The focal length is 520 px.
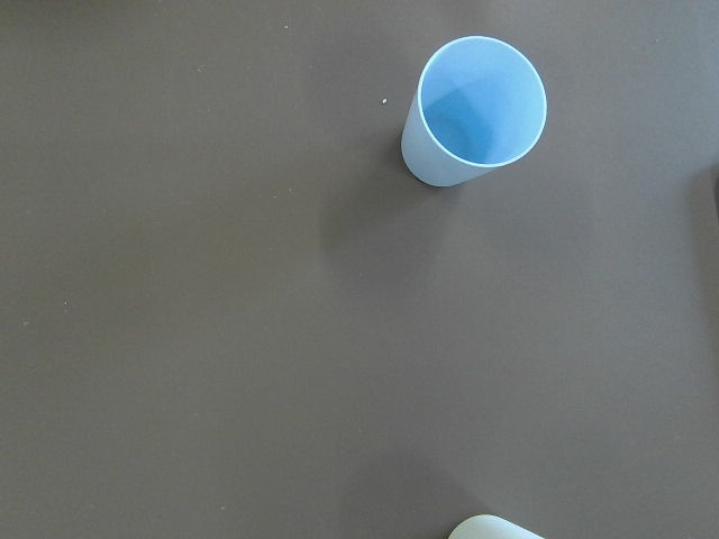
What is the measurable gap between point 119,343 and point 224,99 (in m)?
0.171

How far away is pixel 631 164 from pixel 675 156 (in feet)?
0.131

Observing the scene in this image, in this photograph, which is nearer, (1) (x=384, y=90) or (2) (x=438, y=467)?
(2) (x=438, y=467)

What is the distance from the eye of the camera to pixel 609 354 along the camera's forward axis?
0.375 m

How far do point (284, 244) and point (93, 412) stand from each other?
0.154m

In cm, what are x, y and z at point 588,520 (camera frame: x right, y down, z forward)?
(15.7, 17.1, 35.8)

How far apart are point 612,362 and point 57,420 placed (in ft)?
1.206

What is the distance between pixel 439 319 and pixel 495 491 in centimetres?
12.1

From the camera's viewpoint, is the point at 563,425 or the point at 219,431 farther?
the point at 563,425

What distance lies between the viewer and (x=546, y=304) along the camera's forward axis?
0.372m

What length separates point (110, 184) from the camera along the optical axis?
1.084ft

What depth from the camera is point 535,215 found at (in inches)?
14.88

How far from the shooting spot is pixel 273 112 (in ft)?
1.161

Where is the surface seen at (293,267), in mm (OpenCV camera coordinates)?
(-44, -3, 344)

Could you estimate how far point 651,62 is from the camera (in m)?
0.412

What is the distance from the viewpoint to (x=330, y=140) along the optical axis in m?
0.359

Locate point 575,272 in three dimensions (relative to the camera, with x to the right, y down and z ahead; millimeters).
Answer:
(156, 0, 379)

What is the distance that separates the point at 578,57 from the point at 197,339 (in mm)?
348

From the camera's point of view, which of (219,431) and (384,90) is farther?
(384,90)

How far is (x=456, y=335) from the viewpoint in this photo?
35.8 centimetres

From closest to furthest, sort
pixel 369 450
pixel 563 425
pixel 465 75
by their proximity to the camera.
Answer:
pixel 465 75, pixel 369 450, pixel 563 425

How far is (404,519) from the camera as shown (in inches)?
13.29

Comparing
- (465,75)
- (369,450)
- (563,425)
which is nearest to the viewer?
(465,75)
